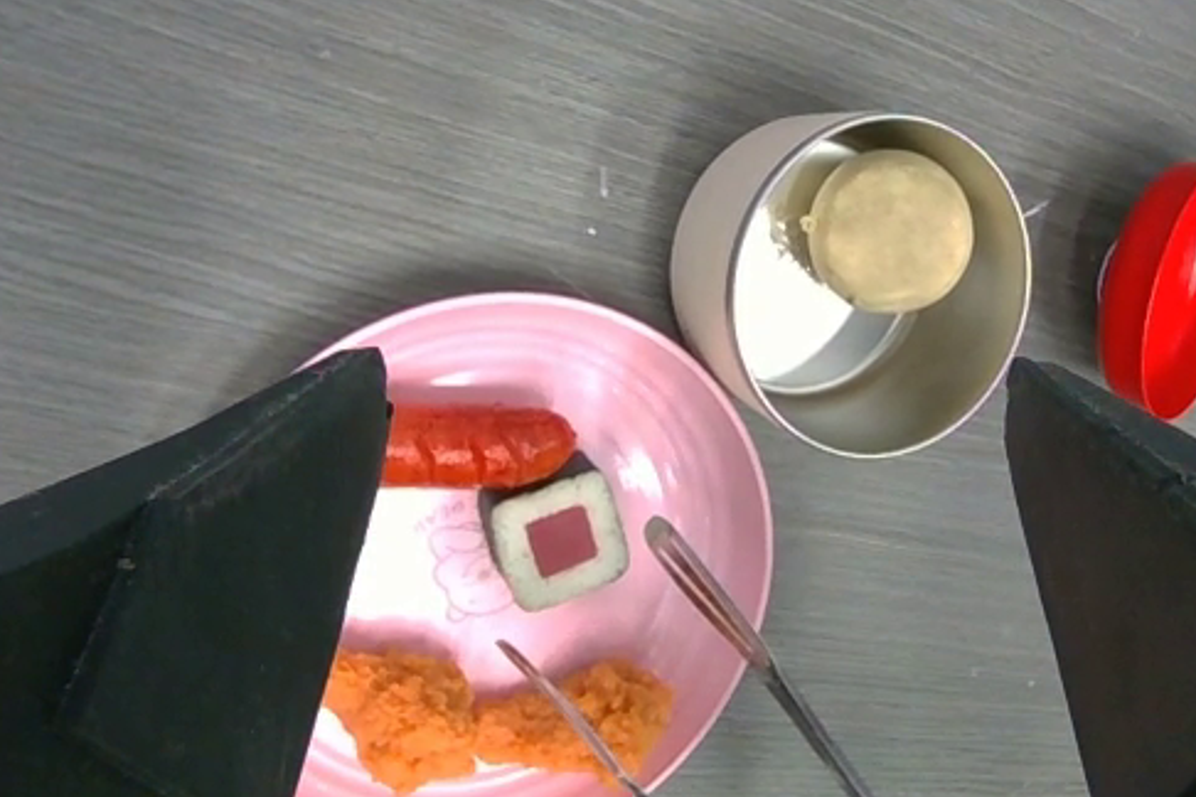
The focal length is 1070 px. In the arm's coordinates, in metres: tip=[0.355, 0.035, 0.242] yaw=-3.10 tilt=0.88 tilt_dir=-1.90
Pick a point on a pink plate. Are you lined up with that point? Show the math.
Pink plate: at (490, 350)
Where the gripper would land, going straight down: (433, 260)
Offset right in the picture ≈ 0.016 m
Offset up in the picture ≈ -0.029 m
Picture right, in the arm's axes = (cos(yaw), sin(yaw)) = (cos(-3.10), sin(-3.10)) = (-0.999, -0.042)
Picture up, in the arm's axes = (-sin(yaw), cos(yaw)) = (0.042, -0.999)
Move = offset right * picture right + offset up * picture up = 0.016 * (-0.999, -0.042) + (-0.029) * (0.042, -0.999) = (-0.017, 0.028) m
Target = tip + move = (0.355, 0.035) + (-0.017, 0.028) = (0.338, 0.063) m
Length of the move = sqrt((-0.017)^2 + 0.028^2) = 0.033 m
Lined up (within 0.02 m)? 0.033 >= 0.02, so no
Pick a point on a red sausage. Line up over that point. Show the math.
Red sausage: at (461, 444)
Where the gripper would land, going straight down: (433, 260)
Offset right in the picture ≈ 0.003 m
Offset up in the picture ≈ -0.056 m
Picture right, in the arm's axes = (cos(yaw), sin(yaw)) = (cos(-3.10), sin(-3.10)) = (-0.999, -0.042)
Picture up, in the arm's axes = (-sin(yaw), cos(yaw)) = (0.042, -0.999)
Move = offset right * picture right + offset up * picture up = 0.003 * (-0.999, -0.042) + (-0.056) * (0.042, -0.999) = (-0.005, 0.056) m
Target = tip + move = (0.355, 0.035) + (-0.005, 0.056) = (0.350, 0.091) m
Length of the move = sqrt((-0.005)^2 + 0.056^2) = 0.056 m
Lined up already (within 0.02 m)? 0.056 >= 0.02, so no
